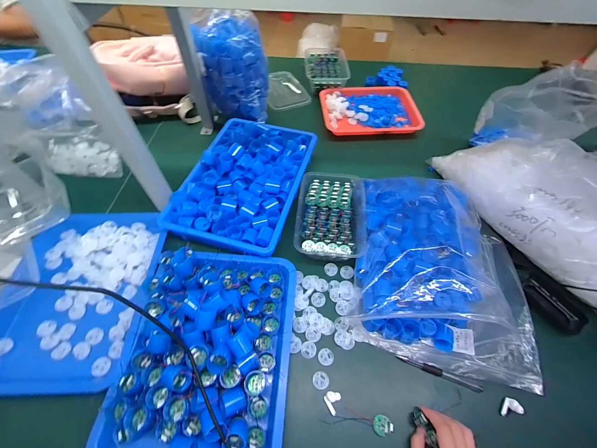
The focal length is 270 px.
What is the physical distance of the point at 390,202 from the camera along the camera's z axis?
22.62 inches

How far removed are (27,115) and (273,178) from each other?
2.270 ft

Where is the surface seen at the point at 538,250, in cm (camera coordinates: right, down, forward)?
(44.6, 4.9, 50.9)

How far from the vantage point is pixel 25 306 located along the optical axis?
0.503 meters

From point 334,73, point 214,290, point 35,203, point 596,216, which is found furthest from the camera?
point 334,73

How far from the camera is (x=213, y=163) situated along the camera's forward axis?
25.18 inches

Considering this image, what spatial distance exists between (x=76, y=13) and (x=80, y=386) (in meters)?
0.515

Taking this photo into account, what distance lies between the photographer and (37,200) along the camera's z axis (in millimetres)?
592

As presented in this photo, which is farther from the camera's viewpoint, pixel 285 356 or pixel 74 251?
pixel 74 251

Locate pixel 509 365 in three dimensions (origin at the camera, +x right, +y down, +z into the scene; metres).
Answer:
(0.341, 0.229, 0.442)

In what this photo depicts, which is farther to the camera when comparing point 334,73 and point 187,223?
point 334,73

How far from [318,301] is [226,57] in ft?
2.024

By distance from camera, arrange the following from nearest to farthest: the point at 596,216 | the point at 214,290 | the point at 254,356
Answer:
the point at 254,356 → the point at 214,290 → the point at 596,216

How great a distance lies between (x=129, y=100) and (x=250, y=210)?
0.613m

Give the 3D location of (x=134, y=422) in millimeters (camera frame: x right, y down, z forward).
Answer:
(-225, 272, 376)

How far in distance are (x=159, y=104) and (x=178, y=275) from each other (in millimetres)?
644

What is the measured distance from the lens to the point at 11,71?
0.719 meters

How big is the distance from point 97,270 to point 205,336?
0.978 ft

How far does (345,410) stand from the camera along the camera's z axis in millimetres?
422

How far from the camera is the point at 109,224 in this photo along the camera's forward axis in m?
0.589

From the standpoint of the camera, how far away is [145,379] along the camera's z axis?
39.3 cm

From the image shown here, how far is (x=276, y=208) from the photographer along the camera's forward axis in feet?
1.896
